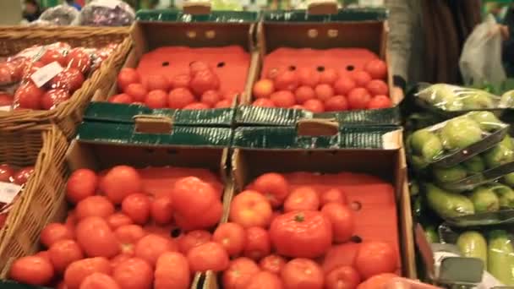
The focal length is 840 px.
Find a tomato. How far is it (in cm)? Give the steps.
Position in the image: (301, 234)
Endpoints: (270, 234), (331, 234)
Apparent size = 331 − 270 = 61 px
True size ≈ 9.6 cm
Depth = focal length × true size ÷ apparent size = 840 × 9.6 ÷ 61 = 132.2 cm
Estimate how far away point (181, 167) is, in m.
1.523
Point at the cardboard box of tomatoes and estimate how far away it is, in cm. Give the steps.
Position in the image: (183, 68)
Endpoints: (84, 115), (252, 37)
Apparent size = √((252 − 84)² + (115 − 37)²) = 185 px
True size ≈ 38.4 cm
Depth = focal length × true size ÷ apparent size = 840 × 38.4 ÷ 185 = 174.4 cm
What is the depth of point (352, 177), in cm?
147.9
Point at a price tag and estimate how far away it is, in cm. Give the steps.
Position in the image: (46, 73)
Endpoints: (34, 81), (60, 64)
Apparent size = √((60 − 34)² + (81 − 64)²) = 31 px
True size ≈ 6.0 cm
Depth = focal length × true size ÷ apparent size = 840 × 6.0 ÷ 31 = 162.6 cm
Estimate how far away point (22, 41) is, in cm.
183.3
